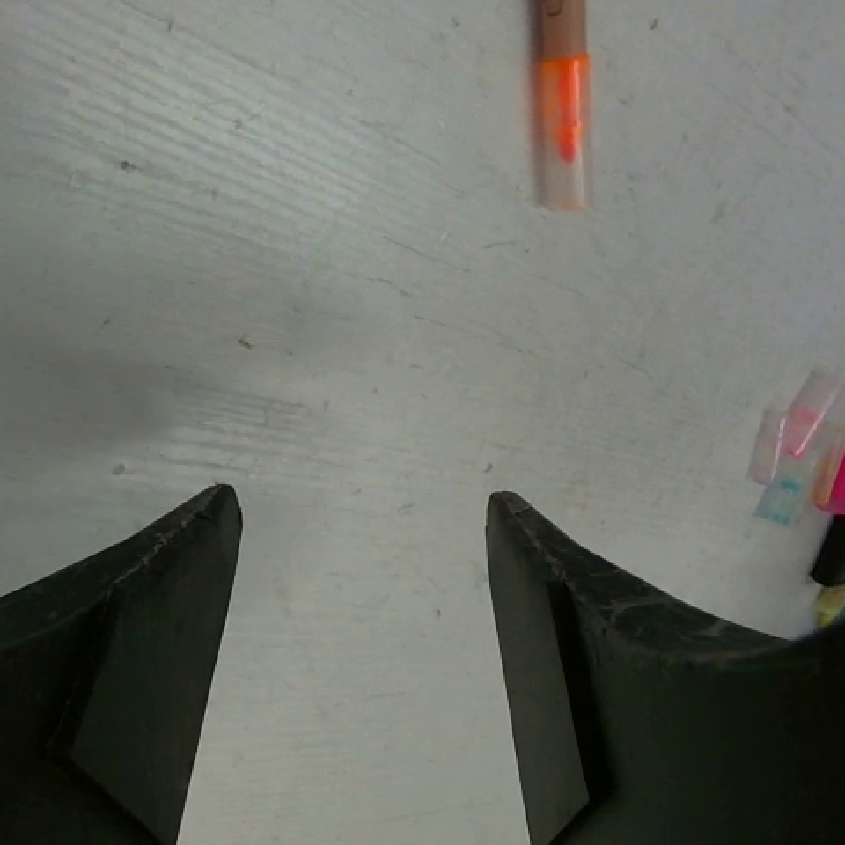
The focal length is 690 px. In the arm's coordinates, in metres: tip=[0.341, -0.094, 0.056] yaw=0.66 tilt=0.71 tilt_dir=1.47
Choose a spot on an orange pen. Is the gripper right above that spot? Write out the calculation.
Orange pen: at (564, 60)
Going straight down, the gripper lands at: (280, 436)
Gap right in the picture ≈ 0.077 m
Gap up in the picture ≈ 0.092 m
Picture right, in the arm's axes = (cos(yaw), sin(yaw)) = (cos(0.66), sin(0.66)) = (0.790, 0.613)
Picture up, in the arm's axes = (-sin(yaw), cos(yaw)) = (-0.613, 0.790)
Move = gap right * picture right + gap up * picture up = 0.077 * (0.790, 0.613) + 0.092 * (-0.613, 0.790) = (0.004, 0.120) m
Target = tip + move = (0.341, -0.094) + (0.004, 0.120) = (0.345, 0.026) m
Distance to move = sqrt(0.004^2 + 0.120^2) = 0.120 m
Lined up (within 0.02 m)? 0.120 >= 0.02, so no
